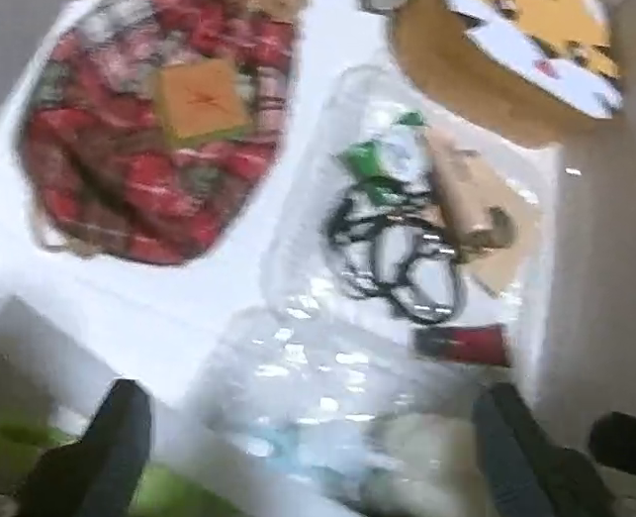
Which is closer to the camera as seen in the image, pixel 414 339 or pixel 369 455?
pixel 369 455

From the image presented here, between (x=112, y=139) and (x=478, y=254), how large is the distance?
0.650ft

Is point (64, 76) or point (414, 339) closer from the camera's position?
point (64, 76)

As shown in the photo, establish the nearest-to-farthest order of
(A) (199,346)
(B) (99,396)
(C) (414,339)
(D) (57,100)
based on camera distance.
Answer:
(D) (57,100) < (B) (99,396) < (A) (199,346) < (C) (414,339)

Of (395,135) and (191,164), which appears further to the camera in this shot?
(395,135)

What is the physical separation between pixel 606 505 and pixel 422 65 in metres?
0.280

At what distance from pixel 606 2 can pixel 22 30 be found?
36.6 cm

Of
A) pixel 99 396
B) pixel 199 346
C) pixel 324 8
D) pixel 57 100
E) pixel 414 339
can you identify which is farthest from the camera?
pixel 324 8

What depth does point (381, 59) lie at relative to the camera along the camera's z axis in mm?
331

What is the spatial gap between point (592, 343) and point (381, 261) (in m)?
0.123

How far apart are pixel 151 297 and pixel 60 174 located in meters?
0.064

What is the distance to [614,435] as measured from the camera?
0.566 feet

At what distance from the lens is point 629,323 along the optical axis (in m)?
0.280

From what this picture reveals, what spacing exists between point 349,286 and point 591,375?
0.136 m

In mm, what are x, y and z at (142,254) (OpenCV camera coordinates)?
(-67, -1, 227)

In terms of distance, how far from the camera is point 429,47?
0.311 metres

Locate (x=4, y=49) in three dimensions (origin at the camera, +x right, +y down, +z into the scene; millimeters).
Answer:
(-108, -71, 180)

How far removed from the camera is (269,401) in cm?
25.1

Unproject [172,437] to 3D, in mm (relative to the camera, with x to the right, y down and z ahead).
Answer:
(-53, 66, 212)

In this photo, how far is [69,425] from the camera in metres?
0.209

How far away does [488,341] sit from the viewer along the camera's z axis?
298 mm

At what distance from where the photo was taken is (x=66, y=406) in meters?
0.210

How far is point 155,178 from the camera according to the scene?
19.5 centimetres
